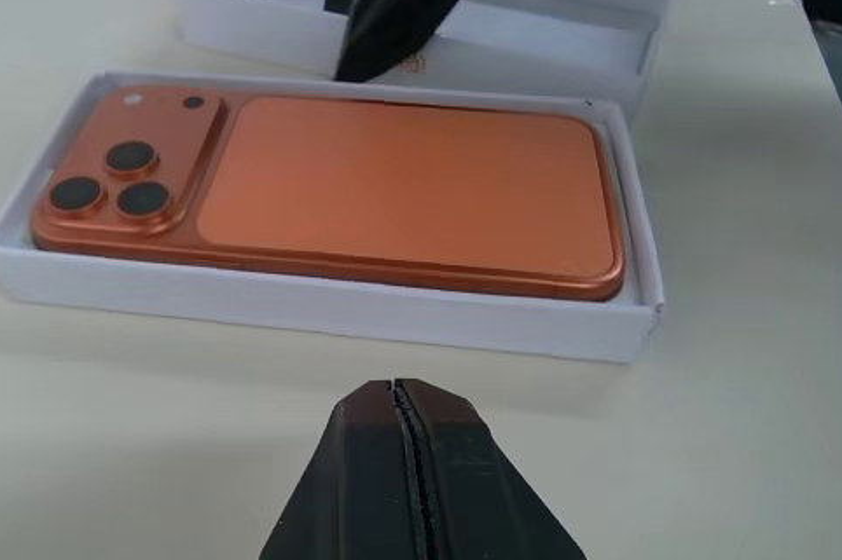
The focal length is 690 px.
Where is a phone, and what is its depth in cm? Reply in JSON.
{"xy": [207, 156], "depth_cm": 20.2}
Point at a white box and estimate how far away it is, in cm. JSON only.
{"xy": [610, 330], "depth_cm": 16.8}
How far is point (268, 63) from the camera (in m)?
0.266
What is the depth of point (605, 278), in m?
0.170
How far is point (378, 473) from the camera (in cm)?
7.0
